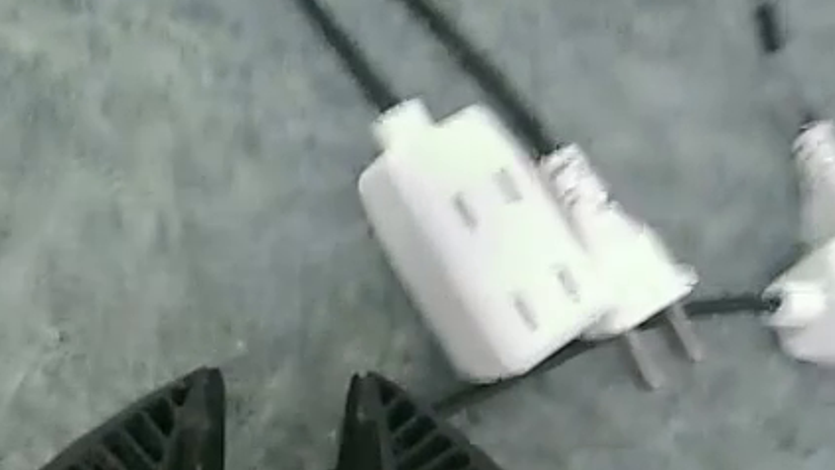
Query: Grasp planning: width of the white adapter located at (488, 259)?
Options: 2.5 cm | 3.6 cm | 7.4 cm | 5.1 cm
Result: 3.6 cm
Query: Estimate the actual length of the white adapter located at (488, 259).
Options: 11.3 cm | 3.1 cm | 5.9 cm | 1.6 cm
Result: 5.9 cm
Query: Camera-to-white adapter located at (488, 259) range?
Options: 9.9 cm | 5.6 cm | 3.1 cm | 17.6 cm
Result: 17.6 cm
